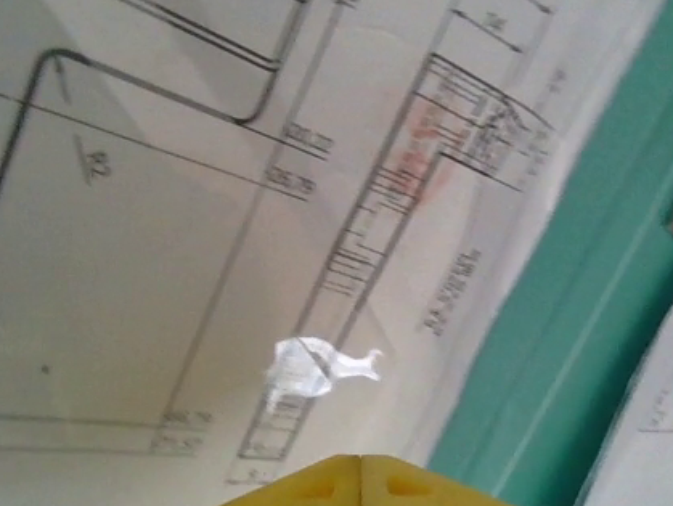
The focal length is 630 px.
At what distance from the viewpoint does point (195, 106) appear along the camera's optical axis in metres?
0.080

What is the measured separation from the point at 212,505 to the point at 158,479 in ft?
0.046

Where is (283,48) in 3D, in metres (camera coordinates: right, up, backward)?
(-0.007, 0.027, -0.082)

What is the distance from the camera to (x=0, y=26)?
0.065 meters

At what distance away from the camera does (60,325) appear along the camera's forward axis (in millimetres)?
83

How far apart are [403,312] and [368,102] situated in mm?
42

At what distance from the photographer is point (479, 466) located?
0.155m

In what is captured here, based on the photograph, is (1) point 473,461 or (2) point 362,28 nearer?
(2) point 362,28

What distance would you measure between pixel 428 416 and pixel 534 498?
0.065 meters

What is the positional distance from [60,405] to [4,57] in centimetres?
4.7

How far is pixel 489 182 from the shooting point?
113 mm

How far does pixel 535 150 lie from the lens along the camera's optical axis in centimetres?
11.6

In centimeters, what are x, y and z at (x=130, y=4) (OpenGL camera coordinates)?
(-2.3, 2.8, -7.1)

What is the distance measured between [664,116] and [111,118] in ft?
0.369

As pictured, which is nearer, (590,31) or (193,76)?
(193,76)

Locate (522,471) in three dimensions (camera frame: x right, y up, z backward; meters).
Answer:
(0.050, -0.058, -0.167)

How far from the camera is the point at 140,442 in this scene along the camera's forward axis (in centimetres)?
9.8

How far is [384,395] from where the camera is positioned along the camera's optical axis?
4.90 inches

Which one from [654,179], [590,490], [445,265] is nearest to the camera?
[445,265]

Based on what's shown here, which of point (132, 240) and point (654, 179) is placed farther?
point (654, 179)

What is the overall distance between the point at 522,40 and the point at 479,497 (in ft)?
0.232

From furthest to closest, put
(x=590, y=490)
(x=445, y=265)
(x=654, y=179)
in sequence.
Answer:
(x=590, y=490), (x=654, y=179), (x=445, y=265)

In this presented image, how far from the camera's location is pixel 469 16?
3.75 inches
